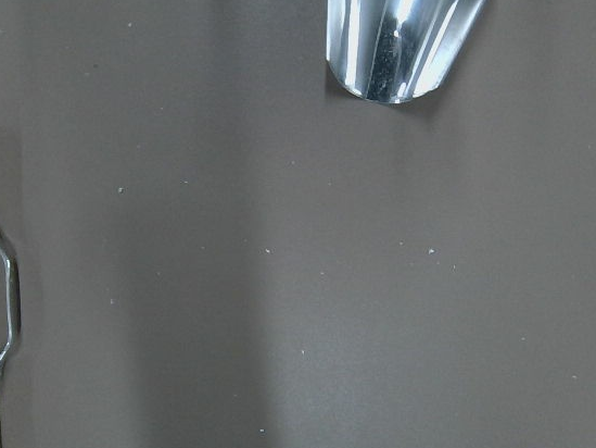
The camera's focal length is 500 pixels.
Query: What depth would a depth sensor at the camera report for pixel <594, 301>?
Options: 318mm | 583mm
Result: 318mm
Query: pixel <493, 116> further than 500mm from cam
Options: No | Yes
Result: No
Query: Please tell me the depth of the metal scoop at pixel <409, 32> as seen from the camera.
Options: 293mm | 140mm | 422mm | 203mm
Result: 293mm
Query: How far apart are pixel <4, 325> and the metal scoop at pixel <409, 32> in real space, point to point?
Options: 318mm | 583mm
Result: 318mm
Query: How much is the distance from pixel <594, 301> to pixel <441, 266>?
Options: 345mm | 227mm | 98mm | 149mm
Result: 98mm
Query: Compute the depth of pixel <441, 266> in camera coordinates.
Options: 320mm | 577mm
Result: 320mm
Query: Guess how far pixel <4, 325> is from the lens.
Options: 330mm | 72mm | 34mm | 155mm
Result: 330mm
